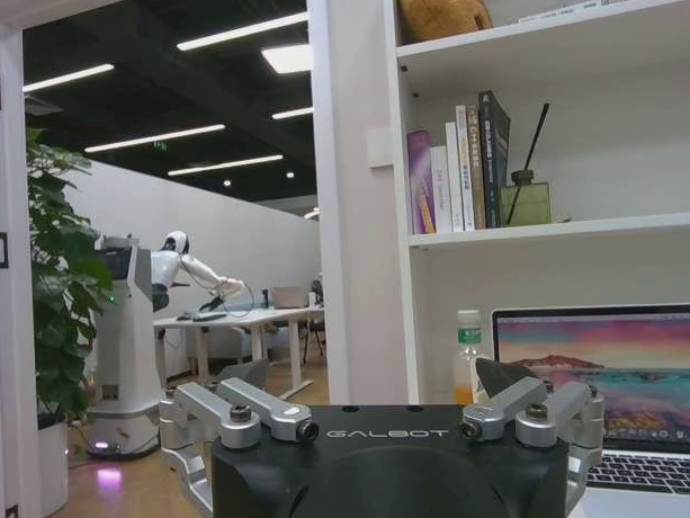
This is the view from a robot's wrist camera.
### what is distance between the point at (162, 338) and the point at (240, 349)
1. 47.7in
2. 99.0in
1.

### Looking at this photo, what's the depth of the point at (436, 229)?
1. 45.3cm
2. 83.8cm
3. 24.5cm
2.

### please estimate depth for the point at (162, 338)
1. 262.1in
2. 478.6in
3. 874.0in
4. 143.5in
4.

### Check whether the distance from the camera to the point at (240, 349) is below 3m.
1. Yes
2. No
2.

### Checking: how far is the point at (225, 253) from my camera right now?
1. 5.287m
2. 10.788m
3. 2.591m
1.

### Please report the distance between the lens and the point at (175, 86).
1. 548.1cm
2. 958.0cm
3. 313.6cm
1.

